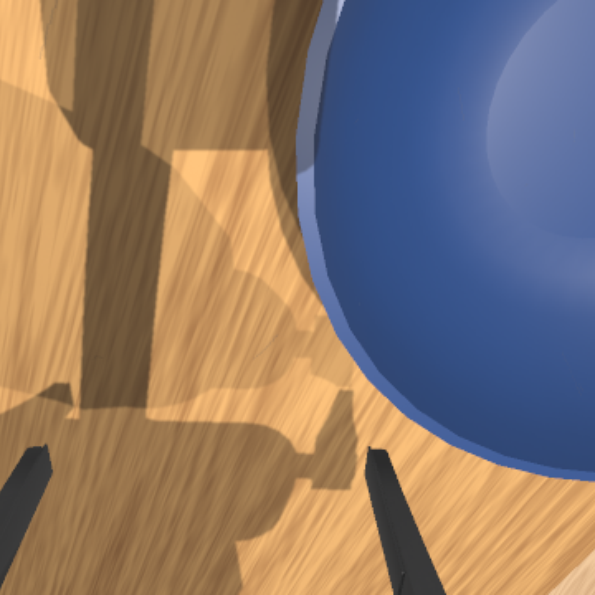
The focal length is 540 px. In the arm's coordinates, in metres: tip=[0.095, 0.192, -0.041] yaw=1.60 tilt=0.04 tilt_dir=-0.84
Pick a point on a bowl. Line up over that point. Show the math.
Bowl: pixel (561, 225)
Where the gripper would land: (221, 376)
Offset right in the picture ≈ 0.088 m
Offset up in the picture ≈ 0.053 m
Picture right, in the arm's axes = (cos(yaw), sin(yaw)) = (cos(1.60), sin(1.60)) = (-0.029, 1.000)
Picture up, in the arm's axes = (-sin(yaw), cos(yaw)) = (-1.000, -0.029)
Move = offset right × picture right + offset up × picture up = 0.088 × (-0.029, 1.000) + 0.053 × (-1.000, -0.029) = (-0.056, 0.086) m
Target = tip + move = (0.095, 0.192) + (-0.056, 0.086) = (0.039, 0.278) m
Length of the move = √((-0.056)² + 0.086²) = 0.103 m
Lined up before the move (within 0.02 m)? 0.103 ≥ 0.02, so no
